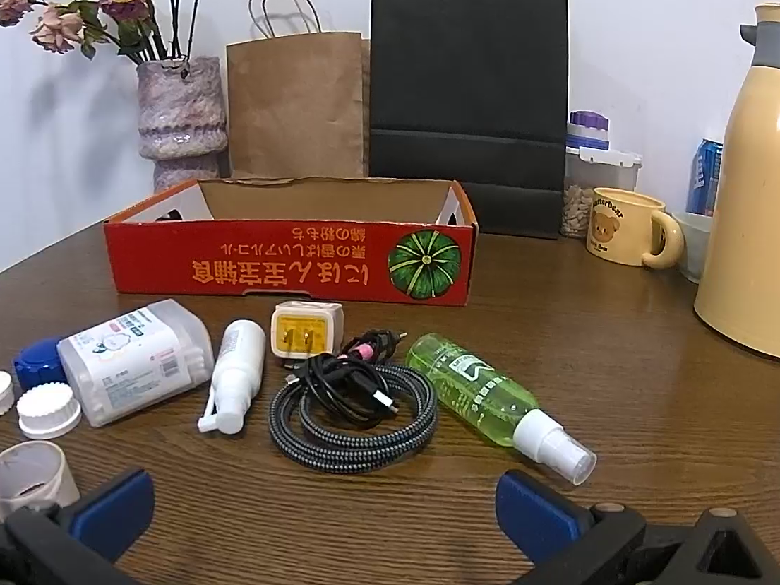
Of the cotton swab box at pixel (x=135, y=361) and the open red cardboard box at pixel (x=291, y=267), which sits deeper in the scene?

open red cardboard box

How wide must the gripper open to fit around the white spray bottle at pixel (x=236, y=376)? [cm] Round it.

3

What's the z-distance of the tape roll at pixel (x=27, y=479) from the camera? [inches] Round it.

9

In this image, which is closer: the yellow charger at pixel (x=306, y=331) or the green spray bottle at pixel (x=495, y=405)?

green spray bottle

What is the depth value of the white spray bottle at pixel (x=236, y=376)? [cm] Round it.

29

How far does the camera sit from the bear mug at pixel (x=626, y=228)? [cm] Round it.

53

